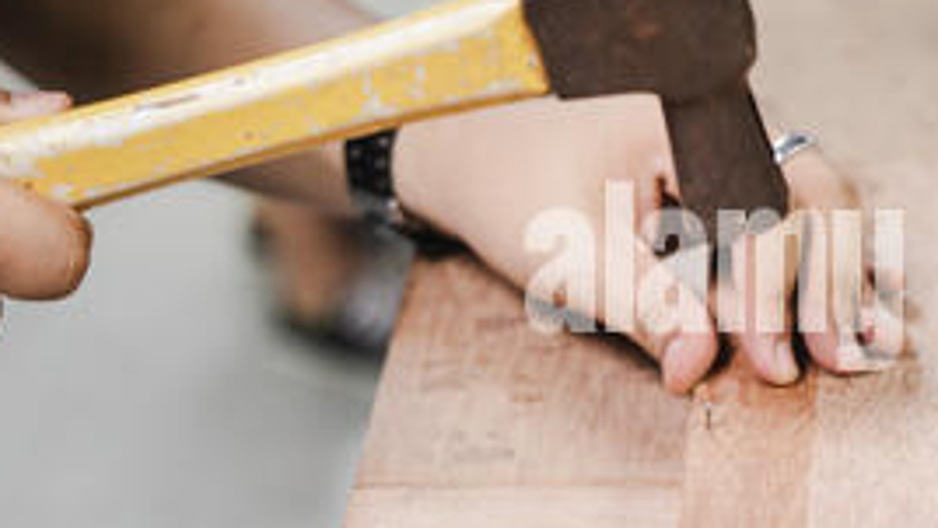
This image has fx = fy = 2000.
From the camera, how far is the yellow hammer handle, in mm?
601 millimetres
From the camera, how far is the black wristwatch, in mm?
733 millimetres
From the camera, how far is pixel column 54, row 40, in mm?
781 millimetres
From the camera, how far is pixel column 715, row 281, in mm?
654 millimetres
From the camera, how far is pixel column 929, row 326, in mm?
661 millimetres
